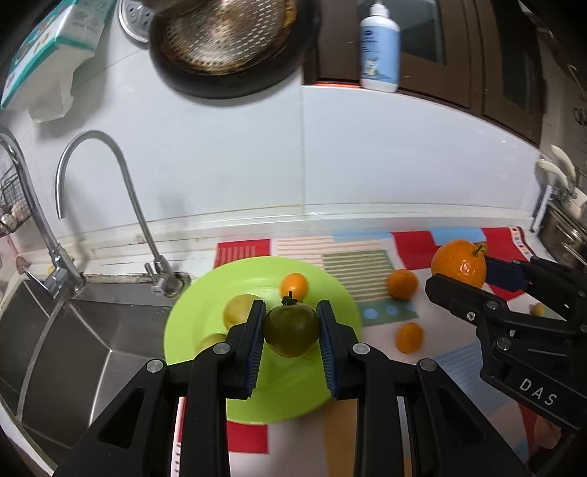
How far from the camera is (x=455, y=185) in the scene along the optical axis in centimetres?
33.6

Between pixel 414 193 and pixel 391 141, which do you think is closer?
pixel 391 141

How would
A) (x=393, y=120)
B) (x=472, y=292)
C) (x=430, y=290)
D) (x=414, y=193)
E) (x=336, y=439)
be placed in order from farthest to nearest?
1. (x=414, y=193)
2. (x=393, y=120)
3. (x=336, y=439)
4. (x=430, y=290)
5. (x=472, y=292)

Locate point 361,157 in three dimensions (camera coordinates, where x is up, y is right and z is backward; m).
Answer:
(0.138, 0.106, -0.308)

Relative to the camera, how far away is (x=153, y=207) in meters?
0.34

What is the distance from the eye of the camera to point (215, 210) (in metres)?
0.35

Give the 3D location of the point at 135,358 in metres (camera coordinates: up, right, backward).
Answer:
(-0.147, -0.210, -0.226)

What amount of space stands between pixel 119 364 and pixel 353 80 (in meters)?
0.56

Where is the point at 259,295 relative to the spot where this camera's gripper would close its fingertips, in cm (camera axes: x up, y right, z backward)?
(-2.3, -3.9, -15.0)

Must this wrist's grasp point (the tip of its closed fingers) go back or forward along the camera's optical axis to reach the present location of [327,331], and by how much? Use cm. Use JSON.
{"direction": "back", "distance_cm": 3.7}

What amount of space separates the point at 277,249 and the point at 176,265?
6.85 inches

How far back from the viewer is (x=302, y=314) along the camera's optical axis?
4.13 inches

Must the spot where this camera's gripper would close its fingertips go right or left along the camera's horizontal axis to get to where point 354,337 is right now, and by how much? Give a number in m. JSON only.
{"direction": "right", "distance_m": 0.027}

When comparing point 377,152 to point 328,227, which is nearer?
point 377,152

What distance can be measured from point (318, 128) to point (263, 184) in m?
0.12

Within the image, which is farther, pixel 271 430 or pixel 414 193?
pixel 414 193

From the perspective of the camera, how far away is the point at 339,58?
26.1 centimetres

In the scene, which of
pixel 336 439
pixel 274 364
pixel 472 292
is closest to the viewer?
pixel 472 292

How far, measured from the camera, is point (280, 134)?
0.28 metres

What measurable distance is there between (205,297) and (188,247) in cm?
13.8

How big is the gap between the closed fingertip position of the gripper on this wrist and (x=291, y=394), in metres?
0.11

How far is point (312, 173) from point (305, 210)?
0.212 feet

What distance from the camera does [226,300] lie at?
271 mm

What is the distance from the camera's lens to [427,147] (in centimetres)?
29.3

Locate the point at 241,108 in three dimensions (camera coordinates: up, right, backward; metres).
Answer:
(0.190, -0.067, -0.255)

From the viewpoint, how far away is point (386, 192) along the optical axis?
1.135 ft

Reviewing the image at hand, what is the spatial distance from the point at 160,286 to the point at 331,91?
356mm
